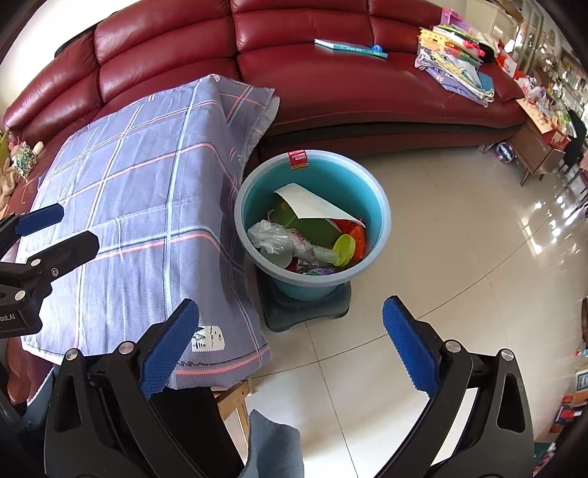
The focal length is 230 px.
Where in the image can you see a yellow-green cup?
[345, 249]

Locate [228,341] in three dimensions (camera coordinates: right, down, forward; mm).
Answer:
(-70, 116, 226)

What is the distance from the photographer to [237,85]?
0.516 meters

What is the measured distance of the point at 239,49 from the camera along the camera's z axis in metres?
0.753

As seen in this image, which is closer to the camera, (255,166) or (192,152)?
(192,152)

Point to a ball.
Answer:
(504, 152)

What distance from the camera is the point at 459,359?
0.176 feet

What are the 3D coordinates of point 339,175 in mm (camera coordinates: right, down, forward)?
(87, -111, 392)

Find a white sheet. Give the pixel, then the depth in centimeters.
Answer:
(315, 206), 35.0 centimeters

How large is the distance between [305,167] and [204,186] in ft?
0.630

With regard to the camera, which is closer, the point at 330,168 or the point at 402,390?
the point at 330,168

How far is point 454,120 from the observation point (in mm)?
665

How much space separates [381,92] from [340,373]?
88.3 centimetres

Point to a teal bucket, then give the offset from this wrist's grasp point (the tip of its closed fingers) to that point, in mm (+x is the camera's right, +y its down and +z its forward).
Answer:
(367, 192), offset (129, -112, 233)

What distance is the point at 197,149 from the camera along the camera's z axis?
313mm

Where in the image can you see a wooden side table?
[537,150]

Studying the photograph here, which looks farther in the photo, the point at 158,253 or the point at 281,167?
the point at 281,167

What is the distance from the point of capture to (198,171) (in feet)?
0.952

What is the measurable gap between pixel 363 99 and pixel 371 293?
0.613 meters

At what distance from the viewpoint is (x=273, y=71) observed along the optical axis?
1.945 feet

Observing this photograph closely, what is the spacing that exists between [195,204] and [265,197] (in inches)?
6.60

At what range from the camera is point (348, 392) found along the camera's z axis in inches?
21.51
